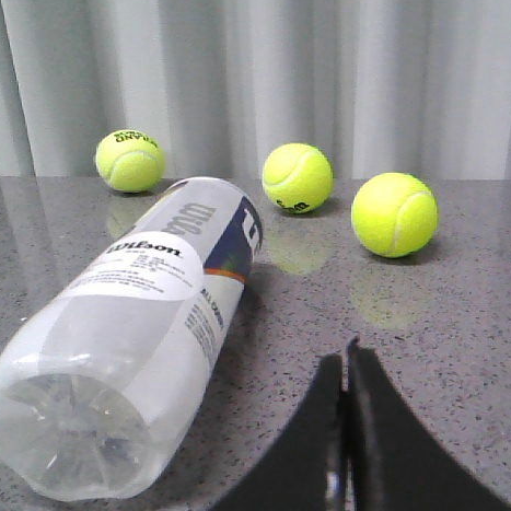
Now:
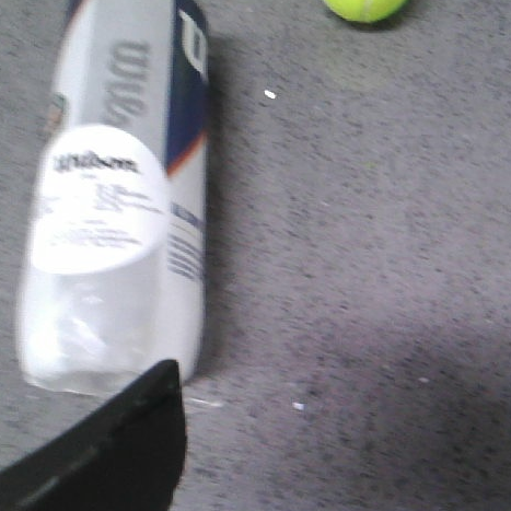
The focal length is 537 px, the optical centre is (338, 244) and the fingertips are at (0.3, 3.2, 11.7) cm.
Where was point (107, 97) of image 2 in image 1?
[171, 221]
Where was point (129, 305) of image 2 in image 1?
[133, 326]
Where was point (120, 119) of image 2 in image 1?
[177, 231]
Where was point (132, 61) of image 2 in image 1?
[199, 212]
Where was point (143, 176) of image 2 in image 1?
[183, 260]
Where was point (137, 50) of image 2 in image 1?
[205, 209]
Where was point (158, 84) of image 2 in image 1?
[215, 225]
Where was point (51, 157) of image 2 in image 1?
[109, 248]
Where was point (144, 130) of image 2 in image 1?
[194, 240]
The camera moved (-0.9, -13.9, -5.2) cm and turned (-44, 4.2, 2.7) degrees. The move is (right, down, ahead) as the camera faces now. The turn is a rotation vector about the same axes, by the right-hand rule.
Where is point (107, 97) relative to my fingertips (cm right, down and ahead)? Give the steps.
Same point in image 1: (171, 221)
Lens distortion: small
With the camera's turn undone = (171, 221) rotated by (44, -4.2, -2.7) degrees = (23, -316)
Disparity in y = -316 - 97 = -413 px
Pixels from centre = -316 - 244 = -560 px
Depth = (focal length · move down - pixels from centre · move ahead) / disparity = (537 · (-13.9) - (-560) · (-5.2)) / (-413) = (-7464.3 - 2912) / (-413) = -10376.3 / (-413) = 25.1 cm
Right of the camera ≈ -10.7 cm
Down from the camera ≈ -6.8 cm
Offset = (right, down, depth) - fingertips = (-10.7, -6.8, 25.1) - (0.3, 3.2, 11.7) = (-11.0, -10.0, 13.4) cm
Would closing now pinch that exact spot? no
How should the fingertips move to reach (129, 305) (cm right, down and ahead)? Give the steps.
Same point in image 1: (133, 326)
Lens distortion: small
With the camera's turn undone = (133, 326) rotated by (44, -4.2, -2.7) degrees = (30, -127)
Disparity in y = -127 - 305 = -432 px
Pixels from centre = -127 - 244 = -371 px
Depth = (focal length · move down - pixels from centre · move ahead) / disparity = (537 · (-13.9) - (-371) · (-5.2)) / (-432) = (-7464.3 - 1929.2) / (-432) = -9393.5 / (-432) = 21.7 cm
Right of the camera = (x - centre x) · depth / focal length = (129 - 338) · 21.7 / 537 = -8.4 cm
Down from the camera = (y - centre y) · depth / focal length = (305 - 244) · 21.7 / 537 = 2.5 cm
Offset = (right, down, depth) - fingertips = (-8.4, 2.5, 21.7) - (0.3, 3.2, 11.7) = (-8.7, -0.7, 10.0) cm
Would closing now pinch that exact spot? no
